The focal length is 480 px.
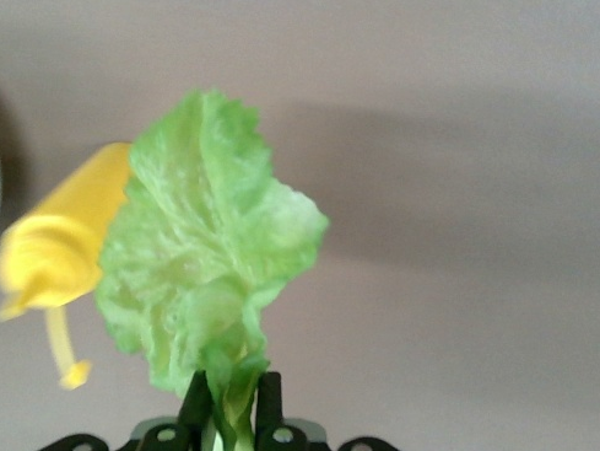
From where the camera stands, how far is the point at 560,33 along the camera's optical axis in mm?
300

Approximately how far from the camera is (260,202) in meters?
0.148

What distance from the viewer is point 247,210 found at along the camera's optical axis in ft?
0.481

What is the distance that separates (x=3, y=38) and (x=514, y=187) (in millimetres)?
360

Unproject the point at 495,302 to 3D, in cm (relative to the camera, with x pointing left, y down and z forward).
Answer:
(-15.4, 6.1, 38.4)

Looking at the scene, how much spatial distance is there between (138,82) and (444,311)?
0.288 meters

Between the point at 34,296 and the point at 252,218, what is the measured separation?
0.394 ft

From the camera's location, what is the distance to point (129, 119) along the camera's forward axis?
0.319m

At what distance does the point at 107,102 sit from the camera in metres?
0.314

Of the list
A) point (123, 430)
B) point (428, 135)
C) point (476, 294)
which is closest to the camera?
point (428, 135)

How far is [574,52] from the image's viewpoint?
12.00 inches

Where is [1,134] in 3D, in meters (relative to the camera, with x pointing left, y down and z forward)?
(0.212, -0.065, 0.322)

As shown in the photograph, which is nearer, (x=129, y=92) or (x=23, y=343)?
(x=129, y=92)

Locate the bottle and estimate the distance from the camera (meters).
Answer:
(59, 248), 0.208 meters

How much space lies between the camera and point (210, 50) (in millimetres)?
301

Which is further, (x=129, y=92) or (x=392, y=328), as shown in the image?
(x=392, y=328)

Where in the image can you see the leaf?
(204,275)

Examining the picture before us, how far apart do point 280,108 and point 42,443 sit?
40.8cm

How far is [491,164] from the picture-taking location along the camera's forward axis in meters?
0.335
